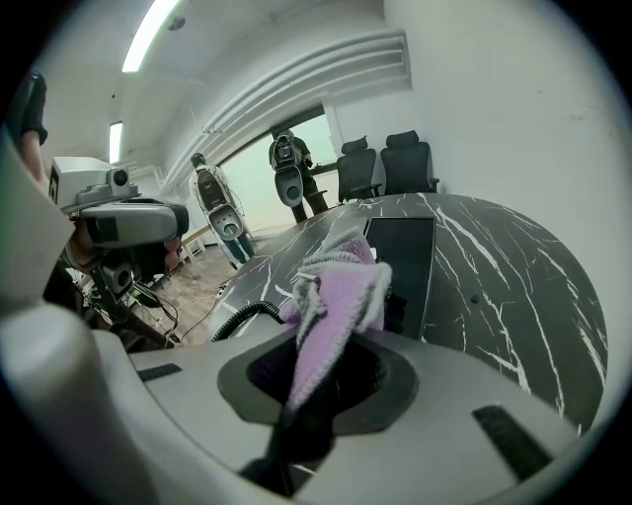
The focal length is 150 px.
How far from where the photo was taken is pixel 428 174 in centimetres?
122.8

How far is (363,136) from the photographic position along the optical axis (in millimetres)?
1433

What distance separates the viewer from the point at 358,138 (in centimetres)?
146.6

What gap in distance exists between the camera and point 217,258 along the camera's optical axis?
2.77 m

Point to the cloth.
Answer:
(341,294)

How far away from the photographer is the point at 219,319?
0.757 feet

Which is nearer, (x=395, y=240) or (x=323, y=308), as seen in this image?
(x=323, y=308)

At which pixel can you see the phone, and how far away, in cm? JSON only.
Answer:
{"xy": [403, 255], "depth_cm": 12.6}

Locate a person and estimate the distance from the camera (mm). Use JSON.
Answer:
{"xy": [310, 184], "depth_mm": 1680}

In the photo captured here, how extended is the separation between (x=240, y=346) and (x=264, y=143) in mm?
2819

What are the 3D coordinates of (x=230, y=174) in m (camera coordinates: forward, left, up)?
(2.584, 1.821, 1.559)

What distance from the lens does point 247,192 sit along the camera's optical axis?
105.99 inches

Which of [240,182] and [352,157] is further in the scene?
[240,182]

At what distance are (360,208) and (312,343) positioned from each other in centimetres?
52.3

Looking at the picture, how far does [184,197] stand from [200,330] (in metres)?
3.85

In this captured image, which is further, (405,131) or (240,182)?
(240,182)

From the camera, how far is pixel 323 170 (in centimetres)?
205.7

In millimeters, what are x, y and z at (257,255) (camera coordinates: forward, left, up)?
(431, 190, -16)

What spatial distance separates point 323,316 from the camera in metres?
0.08

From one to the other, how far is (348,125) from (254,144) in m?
1.63
